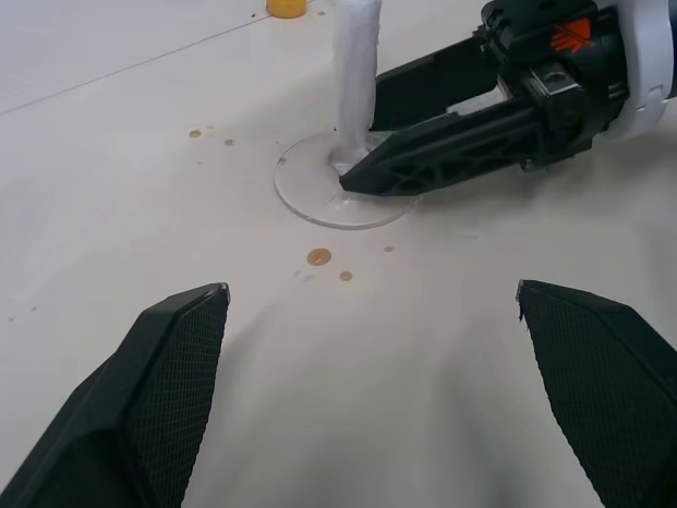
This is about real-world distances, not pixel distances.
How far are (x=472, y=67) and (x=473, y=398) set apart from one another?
0.142 meters

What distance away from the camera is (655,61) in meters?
0.145

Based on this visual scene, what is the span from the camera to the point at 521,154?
0.164m

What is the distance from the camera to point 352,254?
0.574 ft

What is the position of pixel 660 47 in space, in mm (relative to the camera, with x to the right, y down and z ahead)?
(108, -69, 143)

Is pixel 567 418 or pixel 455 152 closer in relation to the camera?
pixel 567 418

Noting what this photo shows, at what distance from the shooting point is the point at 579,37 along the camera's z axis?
15.0 centimetres

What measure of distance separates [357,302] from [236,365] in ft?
0.160

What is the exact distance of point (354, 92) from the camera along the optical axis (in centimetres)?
17.8

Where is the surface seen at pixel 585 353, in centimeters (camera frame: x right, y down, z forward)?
(4.4, 1.8, 7.6)

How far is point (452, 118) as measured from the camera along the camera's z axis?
0.535ft

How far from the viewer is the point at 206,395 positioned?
8.7 centimetres

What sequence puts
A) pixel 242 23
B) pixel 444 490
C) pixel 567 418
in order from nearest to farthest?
pixel 567 418, pixel 444 490, pixel 242 23

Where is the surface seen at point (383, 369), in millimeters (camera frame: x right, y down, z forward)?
(15, 38, 143)

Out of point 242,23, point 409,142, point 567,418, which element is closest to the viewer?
point 567,418

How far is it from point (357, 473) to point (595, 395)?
0.238 feet

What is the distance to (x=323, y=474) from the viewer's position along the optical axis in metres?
0.120

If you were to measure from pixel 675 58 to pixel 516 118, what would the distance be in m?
0.057

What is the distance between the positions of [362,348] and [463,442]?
4.3 centimetres

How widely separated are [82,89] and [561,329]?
0.898 ft

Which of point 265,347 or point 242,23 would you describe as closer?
point 265,347

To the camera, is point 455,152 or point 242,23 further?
point 242,23

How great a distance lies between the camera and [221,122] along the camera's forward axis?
230 millimetres
